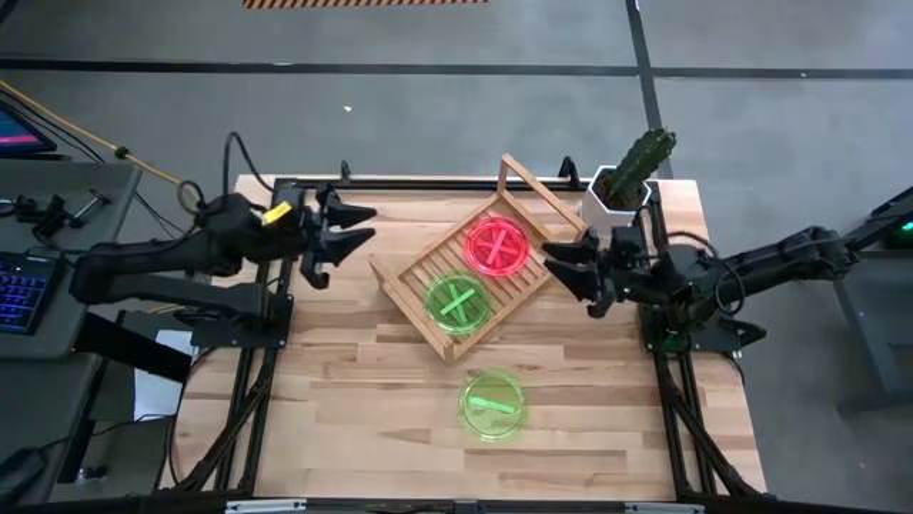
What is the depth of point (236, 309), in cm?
88.2
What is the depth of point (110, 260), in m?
0.69
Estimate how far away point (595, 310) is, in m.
0.65
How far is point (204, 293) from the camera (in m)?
0.86
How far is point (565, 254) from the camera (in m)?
0.74
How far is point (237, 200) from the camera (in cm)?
61.6
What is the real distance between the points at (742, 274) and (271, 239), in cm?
73.1
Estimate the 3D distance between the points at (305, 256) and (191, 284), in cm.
37.2
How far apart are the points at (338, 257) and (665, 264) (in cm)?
48.0
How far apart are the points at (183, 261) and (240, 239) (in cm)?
13.9
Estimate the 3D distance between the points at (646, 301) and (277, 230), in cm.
57.9
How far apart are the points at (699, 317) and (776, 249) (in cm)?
21.4
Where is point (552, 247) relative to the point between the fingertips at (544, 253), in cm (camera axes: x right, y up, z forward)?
1.7, 0.9, 1.8
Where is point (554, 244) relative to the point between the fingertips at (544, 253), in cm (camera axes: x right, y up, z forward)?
1.9, 1.4, 1.6
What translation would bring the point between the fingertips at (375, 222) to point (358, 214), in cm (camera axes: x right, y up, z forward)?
-2.9, 1.2, 1.5
